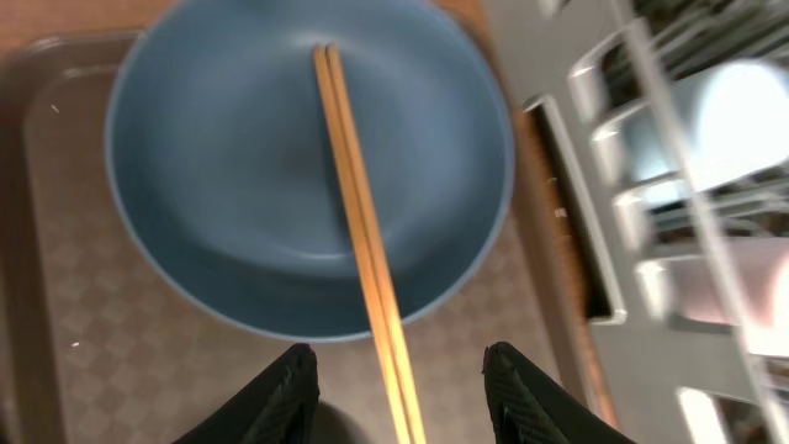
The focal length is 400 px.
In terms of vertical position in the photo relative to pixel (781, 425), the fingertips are further up.
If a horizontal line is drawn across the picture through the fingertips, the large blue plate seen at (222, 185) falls above it.
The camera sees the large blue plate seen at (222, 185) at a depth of 9.1 in.
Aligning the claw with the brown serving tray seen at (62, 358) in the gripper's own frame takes 6.7 in left and 3.1 in down.
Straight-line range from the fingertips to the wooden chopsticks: 4.8 in.
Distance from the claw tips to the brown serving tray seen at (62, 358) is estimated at 8.0 in.
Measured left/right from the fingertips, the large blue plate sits 4.0 in left.
